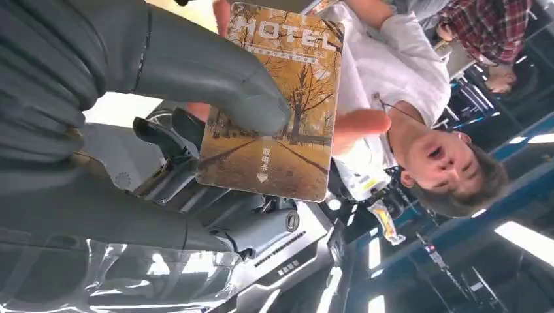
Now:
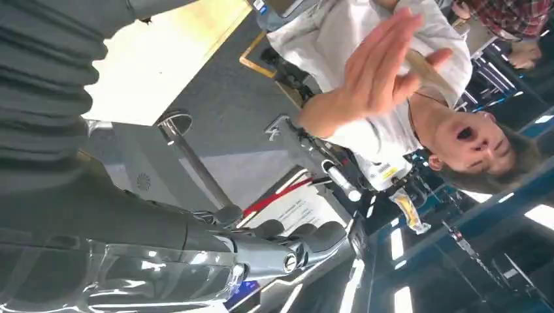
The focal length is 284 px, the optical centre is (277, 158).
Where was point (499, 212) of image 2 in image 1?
[471, 226]
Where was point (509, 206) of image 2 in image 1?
[481, 221]
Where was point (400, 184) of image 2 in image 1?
[378, 195]
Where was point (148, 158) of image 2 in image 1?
[130, 156]
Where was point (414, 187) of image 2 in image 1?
[392, 199]
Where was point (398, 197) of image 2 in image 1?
[376, 208]
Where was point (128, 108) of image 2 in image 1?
[112, 110]
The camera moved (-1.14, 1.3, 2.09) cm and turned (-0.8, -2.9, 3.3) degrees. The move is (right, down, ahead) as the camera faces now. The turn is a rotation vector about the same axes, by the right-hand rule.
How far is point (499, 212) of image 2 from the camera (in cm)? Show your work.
Match in image 1: (471, 226)
Lens distortion: small
Without the rotation = (471, 226) rotated by (0.8, 2.9, -3.3) degrees = (496, 212)
Disparity in x = 496 − 499 = -3 px, too small to triangulate
Estimated depth ≈ 319.3 cm
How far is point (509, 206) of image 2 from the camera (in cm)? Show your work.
Match in image 1: (481, 221)
Lens distortion: small
Without the rotation = (481, 221) rotated by (0.8, 2.9, -3.3) degrees = (506, 207)
Disparity in x = 506 − 509 = -3 px, too small to triangulate
Estimated depth ≈ 317.4 cm
